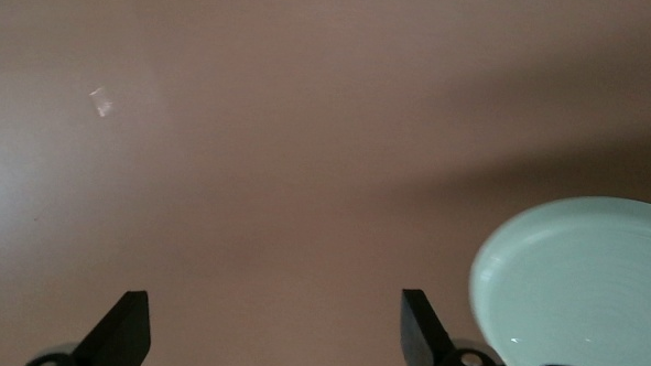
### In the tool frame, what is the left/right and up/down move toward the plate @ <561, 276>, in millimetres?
To center the plate @ <561, 276> on the tool axis, the gripper moves 198 millimetres right and 50 millimetres down.

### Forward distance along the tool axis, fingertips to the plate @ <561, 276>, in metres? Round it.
Projected onto the approach axis, the distance from the fingertips to the plate @ <561, 276> comes to 0.14 metres.

